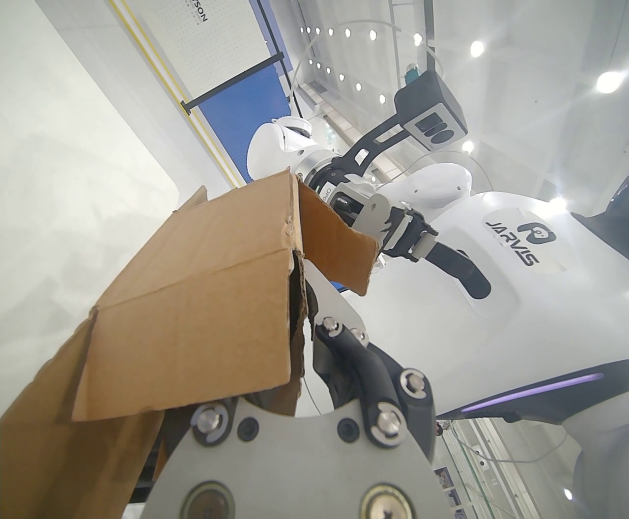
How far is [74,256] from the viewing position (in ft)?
0.94

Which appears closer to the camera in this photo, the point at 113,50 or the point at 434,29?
the point at 113,50

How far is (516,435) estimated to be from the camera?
3.96m

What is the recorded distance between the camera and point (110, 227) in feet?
1.18

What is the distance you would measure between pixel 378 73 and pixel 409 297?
6711 mm

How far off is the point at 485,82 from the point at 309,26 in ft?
15.04

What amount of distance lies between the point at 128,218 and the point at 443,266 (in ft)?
1.59

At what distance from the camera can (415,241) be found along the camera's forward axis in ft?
0.73

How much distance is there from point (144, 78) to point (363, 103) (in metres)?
5.64

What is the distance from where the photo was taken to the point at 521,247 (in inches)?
9.11

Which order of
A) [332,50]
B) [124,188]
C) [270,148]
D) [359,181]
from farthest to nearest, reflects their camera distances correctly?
[332,50] → [124,188] → [270,148] → [359,181]

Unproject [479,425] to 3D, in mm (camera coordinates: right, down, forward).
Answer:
(3695, 3347, 4550)

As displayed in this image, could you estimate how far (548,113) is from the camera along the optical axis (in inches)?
117.92

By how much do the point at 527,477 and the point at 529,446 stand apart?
581 millimetres

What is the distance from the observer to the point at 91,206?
0.34 m

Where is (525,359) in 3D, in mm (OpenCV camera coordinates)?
(215, 91, 210)

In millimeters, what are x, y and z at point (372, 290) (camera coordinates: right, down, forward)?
(115, 43, 376)

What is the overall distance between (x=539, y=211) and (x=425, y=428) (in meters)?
0.33

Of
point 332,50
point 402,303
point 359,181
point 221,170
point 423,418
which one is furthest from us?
point 332,50

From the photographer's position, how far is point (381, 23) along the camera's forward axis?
14.052ft

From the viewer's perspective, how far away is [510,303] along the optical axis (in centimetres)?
22.1

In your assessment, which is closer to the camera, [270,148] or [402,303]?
[270,148]

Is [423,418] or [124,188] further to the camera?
[124,188]
